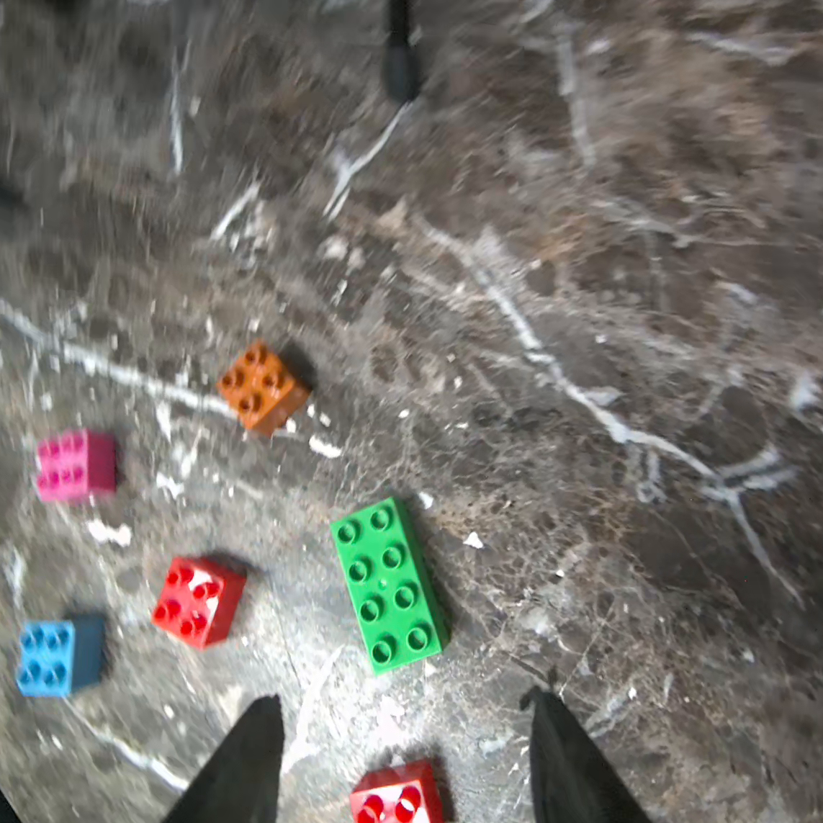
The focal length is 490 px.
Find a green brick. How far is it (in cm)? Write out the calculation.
Location: (405, 634)
Opposite edges: (351, 597), (426, 572)
Apparent size = √((426 − 351)² + (597 − 572)²) = 79 px
Actual size ≈ 3.4 cm
Distance = focal length × actual size / apparent size = 490 × 3.4 / 79 = 21.1 cm
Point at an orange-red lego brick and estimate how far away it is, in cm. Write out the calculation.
Location: (261, 388)
Opposite edges: (234, 363), (287, 419)
Apparent size = √((287 − 234)² + (419 − 363)²) = 77 px
Actual size ≈ 3.7 cm
Distance = focal length × actual size / apparent size = 490 × 3.7 / 77 = 23.5 cm
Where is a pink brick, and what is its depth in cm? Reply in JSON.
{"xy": [79, 454], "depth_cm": 26.4}
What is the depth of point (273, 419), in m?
0.248
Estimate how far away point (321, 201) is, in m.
0.273
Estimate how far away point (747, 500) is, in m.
0.196
